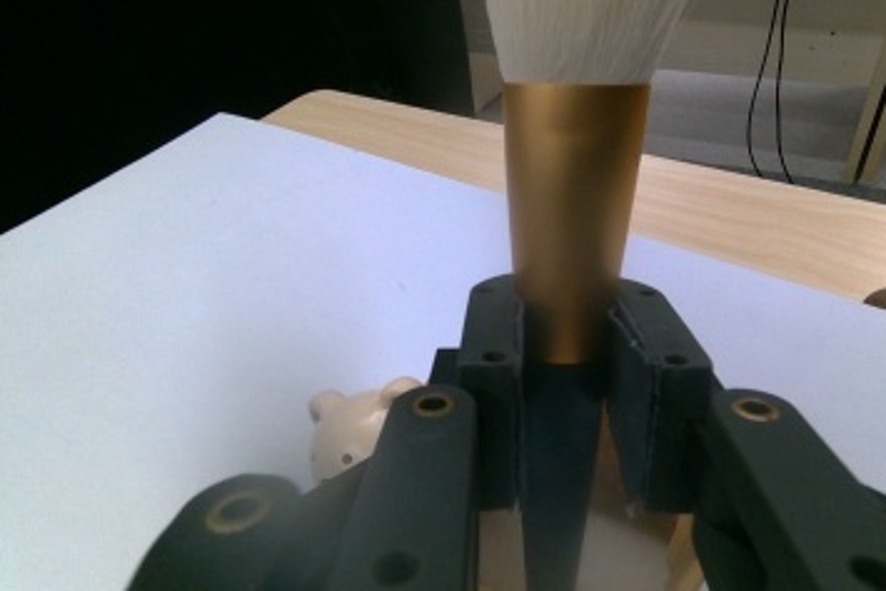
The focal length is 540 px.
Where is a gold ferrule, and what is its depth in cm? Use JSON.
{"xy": [575, 128], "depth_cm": 7.4}
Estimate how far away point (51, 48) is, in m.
0.88
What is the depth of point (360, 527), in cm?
5.1
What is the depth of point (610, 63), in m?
0.07
